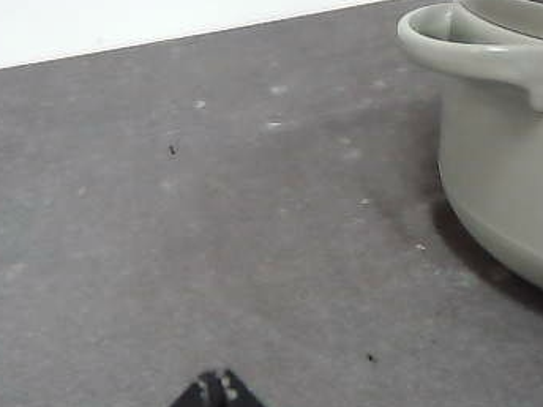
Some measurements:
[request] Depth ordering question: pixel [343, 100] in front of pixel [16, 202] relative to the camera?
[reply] No
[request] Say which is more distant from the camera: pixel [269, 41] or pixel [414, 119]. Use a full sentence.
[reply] Of pixel [269, 41] and pixel [414, 119], the one farther from the camera is pixel [269, 41].
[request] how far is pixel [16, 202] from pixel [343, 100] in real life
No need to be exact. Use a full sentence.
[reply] The Euclidean distance from pixel [343, 100] to pixel [16, 202] measures 26 centimetres.
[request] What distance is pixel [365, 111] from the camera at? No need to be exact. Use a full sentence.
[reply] In this image, the depth of pixel [365, 111] is roughly 55 centimetres.
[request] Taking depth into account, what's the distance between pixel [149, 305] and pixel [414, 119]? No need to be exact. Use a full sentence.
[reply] distance from pixel [149, 305] to pixel [414, 119] is roughly 26 centimetres
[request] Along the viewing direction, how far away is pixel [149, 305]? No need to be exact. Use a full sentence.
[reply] The range from the camera to pixel [149, 305] is 36 centimetres.
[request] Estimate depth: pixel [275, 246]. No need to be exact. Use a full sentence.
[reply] Looking through the camera, pixel [275, 246] is about 40 centimetres away.
